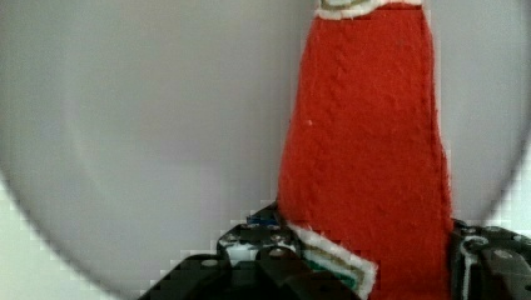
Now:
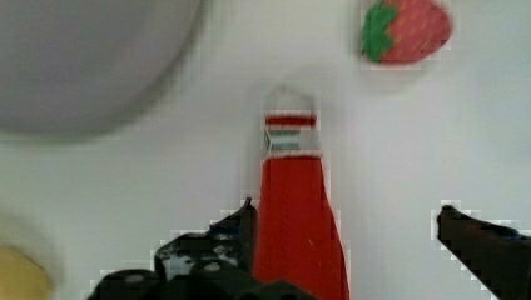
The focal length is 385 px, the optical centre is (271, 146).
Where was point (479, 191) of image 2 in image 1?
out of view
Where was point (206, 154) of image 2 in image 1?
out of view
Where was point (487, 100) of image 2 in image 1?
out of view
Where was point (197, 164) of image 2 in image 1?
out of view
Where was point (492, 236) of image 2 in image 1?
on the gripper
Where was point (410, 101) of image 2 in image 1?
out of view
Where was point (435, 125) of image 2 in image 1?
out of view
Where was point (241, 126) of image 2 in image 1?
out of view
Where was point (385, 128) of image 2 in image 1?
out of view
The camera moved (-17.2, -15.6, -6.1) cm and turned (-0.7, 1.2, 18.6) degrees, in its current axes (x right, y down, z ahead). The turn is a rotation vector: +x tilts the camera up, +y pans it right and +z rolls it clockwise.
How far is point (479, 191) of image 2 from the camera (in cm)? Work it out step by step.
Same point in image 1: out of view, so can't triangulate
Depth by eye ≈ 25.5 cm
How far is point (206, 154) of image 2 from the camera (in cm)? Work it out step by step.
Same point in image 1: out of view, so can't triangulate
Depth by eye ≈ 26.5 cm
